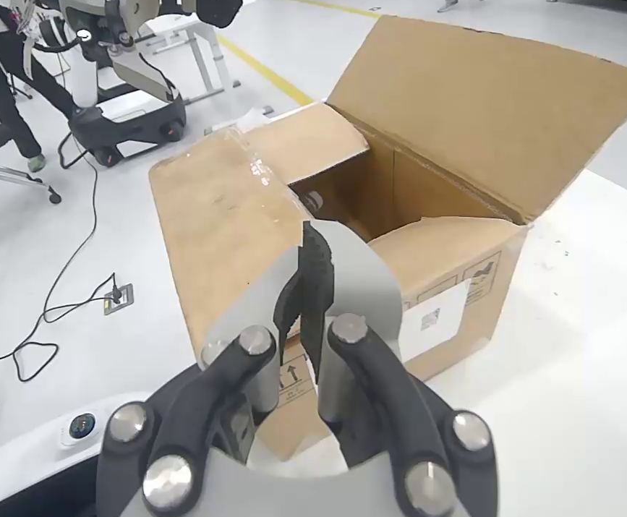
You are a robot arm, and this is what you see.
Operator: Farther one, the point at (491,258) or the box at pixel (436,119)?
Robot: the box at pixel (436,119)
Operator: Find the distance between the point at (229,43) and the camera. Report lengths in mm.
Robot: 3642 mm
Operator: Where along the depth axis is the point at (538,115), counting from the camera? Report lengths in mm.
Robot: 247 mm
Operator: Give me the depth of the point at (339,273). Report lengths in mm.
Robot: 100 mm
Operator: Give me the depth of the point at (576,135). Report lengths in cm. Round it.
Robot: 23 cm
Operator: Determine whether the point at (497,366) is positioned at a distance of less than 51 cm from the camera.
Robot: yep
